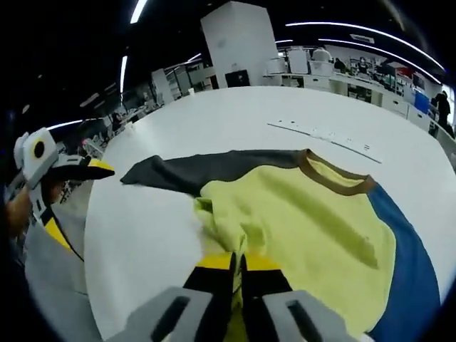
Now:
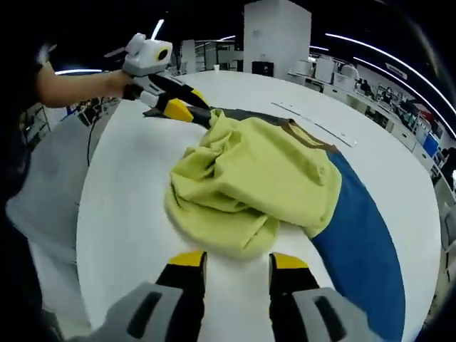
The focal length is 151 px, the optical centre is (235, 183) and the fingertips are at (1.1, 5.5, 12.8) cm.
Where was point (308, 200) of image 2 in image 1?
[365, 302]
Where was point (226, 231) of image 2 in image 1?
out of view
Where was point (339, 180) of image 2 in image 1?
[394, 246]
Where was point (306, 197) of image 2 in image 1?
[362, 300]
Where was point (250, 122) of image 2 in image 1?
[257, 176]
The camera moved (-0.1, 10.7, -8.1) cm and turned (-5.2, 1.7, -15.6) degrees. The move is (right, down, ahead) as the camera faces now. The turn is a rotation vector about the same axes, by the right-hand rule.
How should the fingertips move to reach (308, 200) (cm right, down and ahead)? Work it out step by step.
In image 1: (365, 302)
Lens distortion: too large to triangulate
Depth by eye ≈ 15.4 cm
Right of the camera ≈ 8.3 cm
Down from the camera ≈ 1.9 cm
From the fingertips = (right, down, depth) - fingertips = (8.3, 1.9, 15.4) - (1.1, 5.5, 12.8) = (7.2, -3.6, 2.6) cm
Between the fingers? no
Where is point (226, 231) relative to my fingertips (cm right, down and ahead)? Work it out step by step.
In image 1: out of view, so can't triangulate
Depth by eye ≈ 13.5 cm
Right of the camera ≈ -0.8 cm
Down from the camera ≈ 4.5 cm
From the fingertips = (right, down, depth) - fingertips = (-0.8, 4.5, 13.5) - (1.1, 5.5, 12.8) = (-1.9, -1.0, 0.7) cm
Between the fingers? maybe
